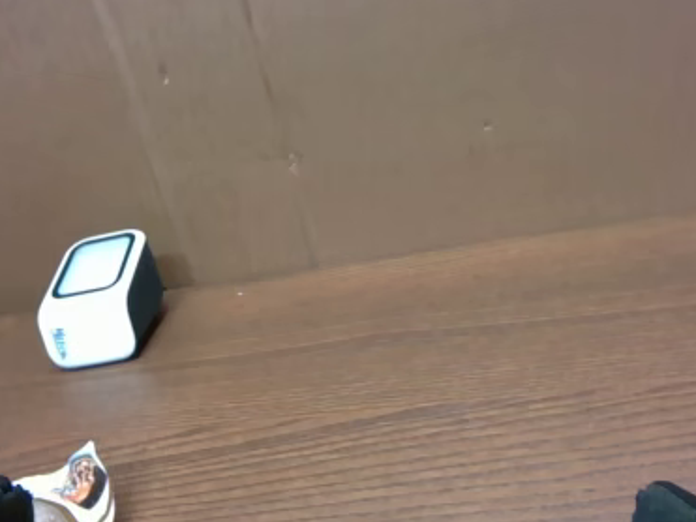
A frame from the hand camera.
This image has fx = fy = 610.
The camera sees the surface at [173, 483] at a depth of 38.6 cm.
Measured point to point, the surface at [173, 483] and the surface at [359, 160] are 34.9 cm apart.
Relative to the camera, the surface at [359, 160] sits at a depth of 60.5 cm.
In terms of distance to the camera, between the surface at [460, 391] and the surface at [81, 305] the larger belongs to the surface at [81, 305].
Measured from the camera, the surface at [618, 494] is 30.1 cm away.
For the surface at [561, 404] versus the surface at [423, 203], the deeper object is the surface at [423, 203].
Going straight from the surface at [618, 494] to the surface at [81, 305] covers 45.5 cm.
